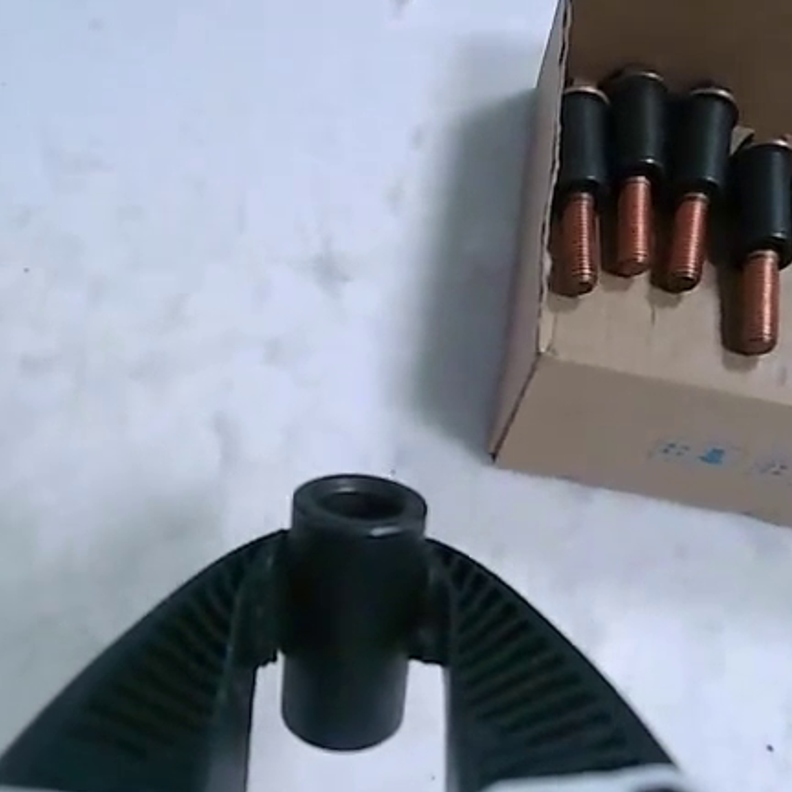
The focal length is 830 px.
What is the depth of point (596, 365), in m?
0.161
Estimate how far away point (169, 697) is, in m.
0.095
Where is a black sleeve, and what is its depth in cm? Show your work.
Position in the image: (349, 626)
Edges: (361, 475), (361, 748)
Size in pixels = 748 - 475 = 273 px
Physical size ≈ 4.2 cm
Depth = focal length × physical size / size in pixels = 830 × 4.2 / 273 = 12.8 cm
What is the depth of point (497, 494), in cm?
20.8
